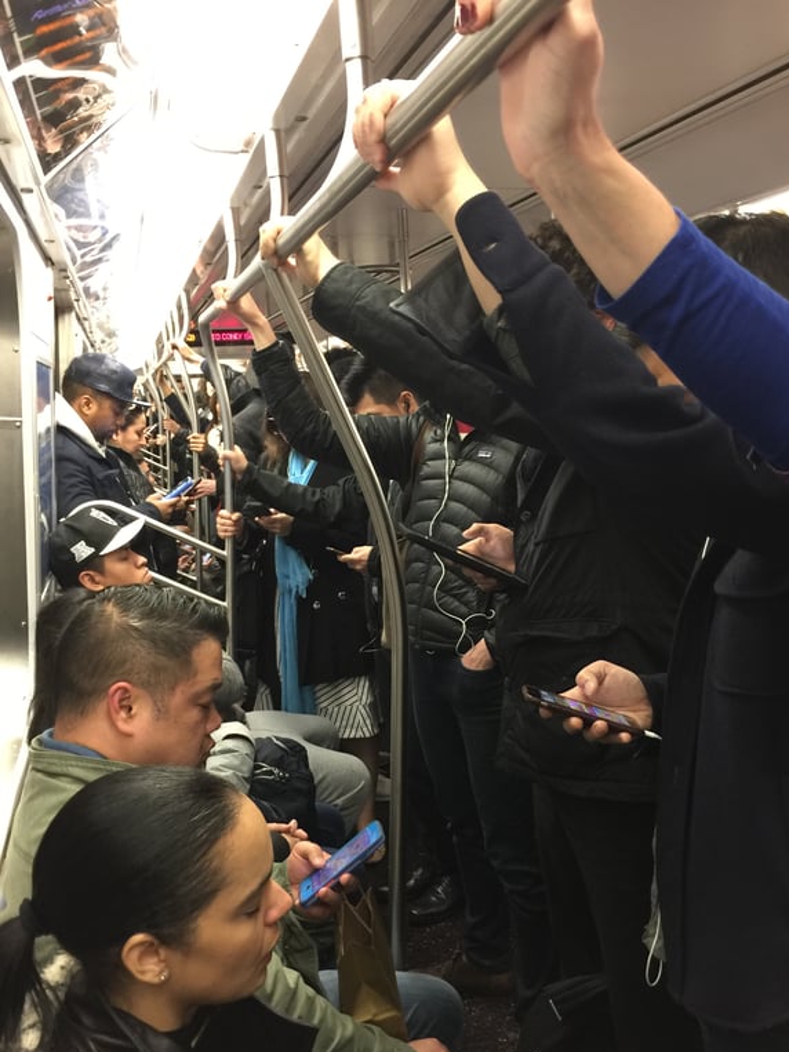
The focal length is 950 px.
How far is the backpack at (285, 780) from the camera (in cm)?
244.1
